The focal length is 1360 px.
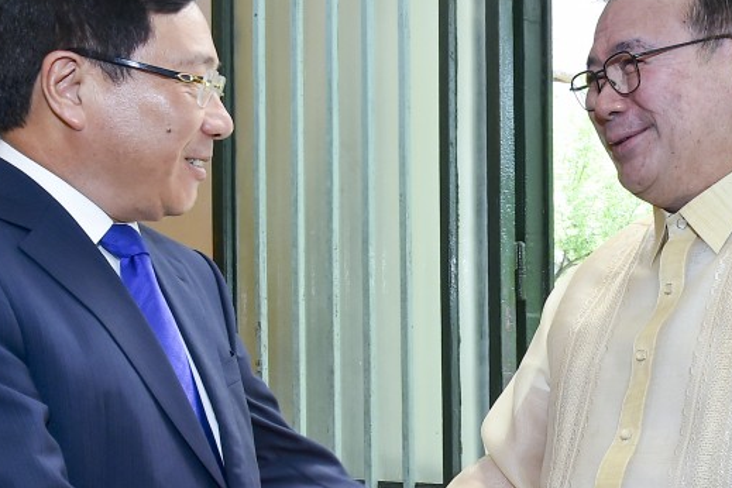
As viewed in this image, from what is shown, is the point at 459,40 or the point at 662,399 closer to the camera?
the point at 662,399

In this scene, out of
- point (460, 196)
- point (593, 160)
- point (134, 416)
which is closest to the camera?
point (134, 416)

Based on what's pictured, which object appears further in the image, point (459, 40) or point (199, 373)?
point (459, 40)

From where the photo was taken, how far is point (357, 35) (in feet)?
11.4

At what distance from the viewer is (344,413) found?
11.4ft

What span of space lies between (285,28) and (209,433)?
200 cm

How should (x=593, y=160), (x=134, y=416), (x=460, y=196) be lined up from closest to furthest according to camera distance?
(x=134, y=416), (x=460, y=196), (x=593, y=160)

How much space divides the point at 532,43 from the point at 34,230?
5.51 feet

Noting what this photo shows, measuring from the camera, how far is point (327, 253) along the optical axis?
3501 millimetres

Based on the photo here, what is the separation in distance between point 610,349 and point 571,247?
7.70 meters

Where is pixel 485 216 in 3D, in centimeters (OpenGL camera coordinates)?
(28, 7, -322)

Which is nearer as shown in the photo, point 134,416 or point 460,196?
point 134,416

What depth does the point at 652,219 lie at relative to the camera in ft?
6.32

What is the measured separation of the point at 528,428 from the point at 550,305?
19cm

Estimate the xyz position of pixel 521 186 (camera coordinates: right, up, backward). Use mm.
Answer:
(356, 131, -3113)

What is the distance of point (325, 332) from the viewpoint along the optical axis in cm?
350

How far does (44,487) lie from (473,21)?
6.47ft

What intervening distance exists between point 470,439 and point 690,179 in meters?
1.54

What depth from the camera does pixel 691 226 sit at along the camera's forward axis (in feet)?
5.80

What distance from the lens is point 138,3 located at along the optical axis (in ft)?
5.91

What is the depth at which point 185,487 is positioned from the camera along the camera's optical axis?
168 cm

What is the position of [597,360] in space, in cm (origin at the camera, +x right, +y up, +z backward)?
(31, -15, -179)

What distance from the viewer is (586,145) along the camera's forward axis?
935cm
